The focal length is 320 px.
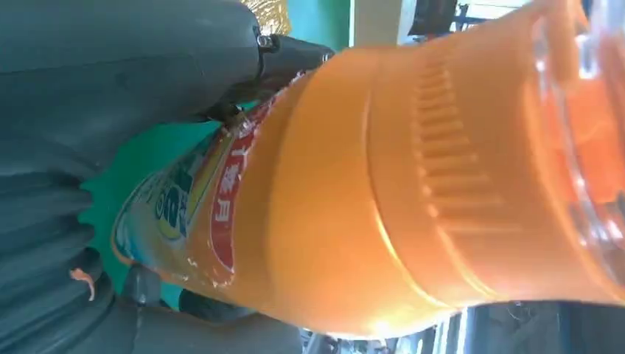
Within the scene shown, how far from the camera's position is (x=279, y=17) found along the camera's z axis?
460mm

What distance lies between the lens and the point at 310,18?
56.3 cm

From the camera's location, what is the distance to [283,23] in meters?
0.472

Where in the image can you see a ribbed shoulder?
(449, 162)
